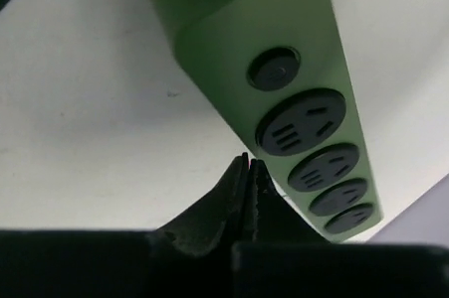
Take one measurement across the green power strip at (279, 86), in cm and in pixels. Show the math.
True size ≈ 4.3 cm
Endpoints: (226, 120), (342, 48)
Apparent size = √((342 − 226)² + (120 − 48)²) = 137 px
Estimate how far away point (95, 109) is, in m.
0.14
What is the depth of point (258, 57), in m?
0.11
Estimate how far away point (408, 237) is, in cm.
39.3
